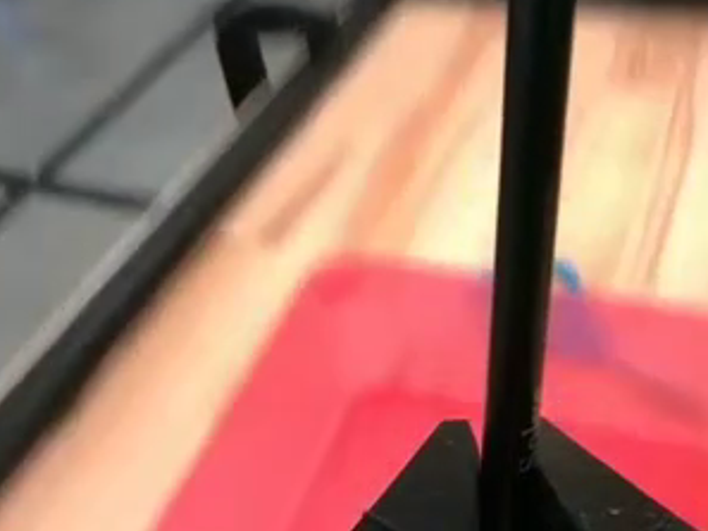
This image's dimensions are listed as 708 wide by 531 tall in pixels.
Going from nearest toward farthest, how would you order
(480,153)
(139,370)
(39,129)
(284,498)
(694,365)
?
(694,365), (284,498), (139,370), (480,153), (39,129)

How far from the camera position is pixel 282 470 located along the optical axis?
311mm

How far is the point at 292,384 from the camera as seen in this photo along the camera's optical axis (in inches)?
12.09

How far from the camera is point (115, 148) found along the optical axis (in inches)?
88.45

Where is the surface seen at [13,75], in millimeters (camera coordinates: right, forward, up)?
(-1112, 2701, 621)

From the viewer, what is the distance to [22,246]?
2.001 m

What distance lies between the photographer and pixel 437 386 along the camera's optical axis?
34.2 cm

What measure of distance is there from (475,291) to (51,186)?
2059 mm

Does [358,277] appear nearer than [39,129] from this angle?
Yes

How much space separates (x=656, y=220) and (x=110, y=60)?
99.14 inches

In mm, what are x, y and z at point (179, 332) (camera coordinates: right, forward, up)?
(-88, 404, -35)

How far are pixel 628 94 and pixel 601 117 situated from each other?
0.103 feet

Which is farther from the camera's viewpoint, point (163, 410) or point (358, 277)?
point (163, 410)

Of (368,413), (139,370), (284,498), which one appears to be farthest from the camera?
(139,370)

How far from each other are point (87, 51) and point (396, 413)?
267.9 centimetres

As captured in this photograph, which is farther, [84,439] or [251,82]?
[251,82]

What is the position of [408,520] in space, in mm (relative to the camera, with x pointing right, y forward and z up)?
(5, 72, -24)

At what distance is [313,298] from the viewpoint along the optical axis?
314 millimetres

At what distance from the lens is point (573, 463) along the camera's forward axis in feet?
0.279

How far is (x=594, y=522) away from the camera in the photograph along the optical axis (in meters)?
0.070

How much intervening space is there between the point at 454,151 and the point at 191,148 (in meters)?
1.779

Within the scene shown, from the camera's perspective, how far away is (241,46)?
23.08 inches

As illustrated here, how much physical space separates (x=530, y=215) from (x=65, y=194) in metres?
2.202
